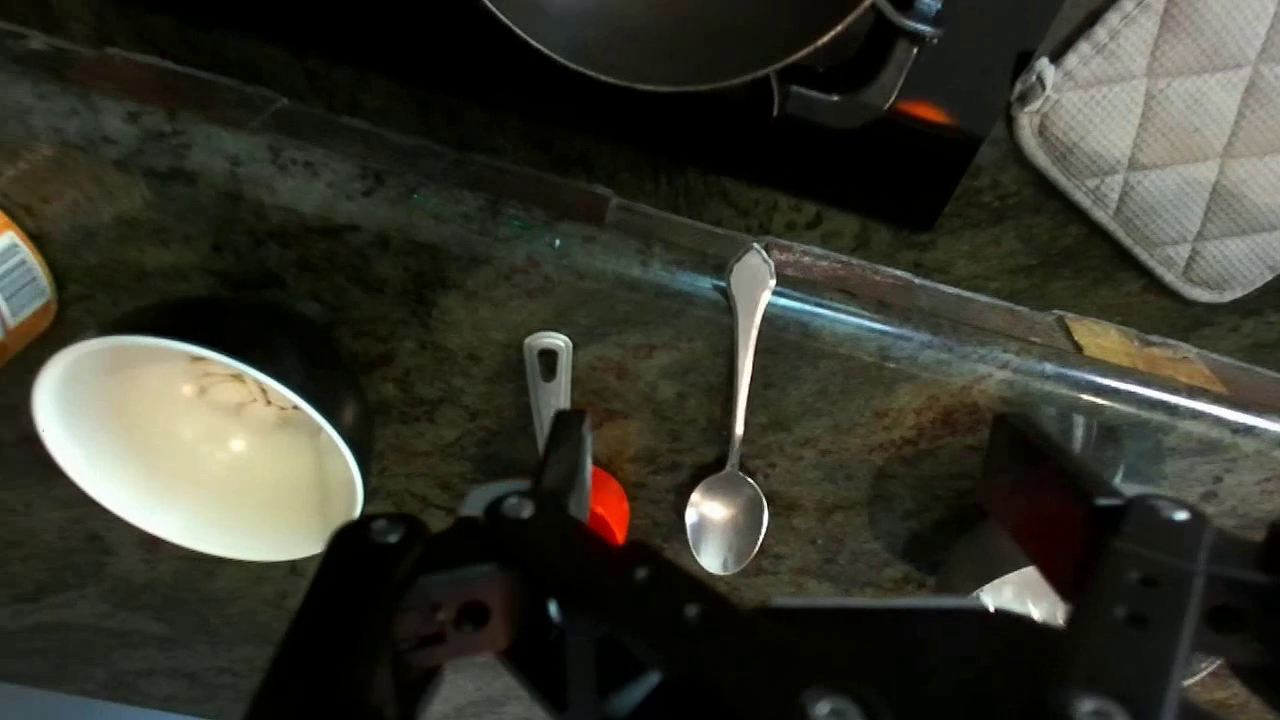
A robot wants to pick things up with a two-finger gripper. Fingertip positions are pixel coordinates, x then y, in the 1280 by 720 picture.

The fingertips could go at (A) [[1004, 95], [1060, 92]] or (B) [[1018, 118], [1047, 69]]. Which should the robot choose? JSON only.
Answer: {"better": "A", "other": "slips"}

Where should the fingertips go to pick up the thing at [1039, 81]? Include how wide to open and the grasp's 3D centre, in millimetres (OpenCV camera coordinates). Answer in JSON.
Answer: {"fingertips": [[1004, 87], [1065, 85]], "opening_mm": 30, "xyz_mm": [201, -143, 380]}

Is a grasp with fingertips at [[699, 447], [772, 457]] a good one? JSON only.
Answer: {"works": true}

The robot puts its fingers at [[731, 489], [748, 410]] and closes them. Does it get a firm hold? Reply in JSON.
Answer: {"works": false, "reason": "too_narrow"}

